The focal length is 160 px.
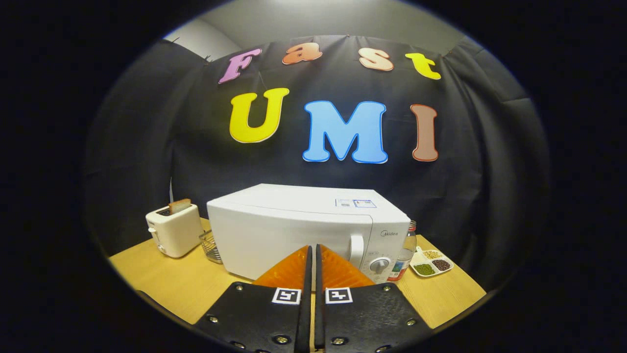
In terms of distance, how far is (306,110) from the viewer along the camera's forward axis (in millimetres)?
603

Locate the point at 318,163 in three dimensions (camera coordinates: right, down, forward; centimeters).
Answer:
(0.3, -8.9, 62.4)

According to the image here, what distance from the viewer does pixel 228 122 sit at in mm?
646

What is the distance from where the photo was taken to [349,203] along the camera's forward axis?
0.33 meters

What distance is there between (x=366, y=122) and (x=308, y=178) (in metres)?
0.35

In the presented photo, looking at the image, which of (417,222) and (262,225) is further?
(417,222)

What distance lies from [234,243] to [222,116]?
723mm

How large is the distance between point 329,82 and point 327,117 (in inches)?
8.46

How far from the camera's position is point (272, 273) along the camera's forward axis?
0.09 m

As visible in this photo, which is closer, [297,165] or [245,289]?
[245,289]

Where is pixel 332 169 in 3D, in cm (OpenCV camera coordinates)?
(5.8, -5.8, 61.9)

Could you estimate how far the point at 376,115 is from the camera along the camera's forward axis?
22.07 inches

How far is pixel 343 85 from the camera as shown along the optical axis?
0.57m

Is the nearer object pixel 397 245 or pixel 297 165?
pixel 397 245

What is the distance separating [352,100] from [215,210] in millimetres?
643

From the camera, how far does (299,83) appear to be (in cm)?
59.9

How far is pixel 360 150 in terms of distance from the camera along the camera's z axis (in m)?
0.59

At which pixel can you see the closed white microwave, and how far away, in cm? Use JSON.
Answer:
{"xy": [303, 228], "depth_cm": 24.8}
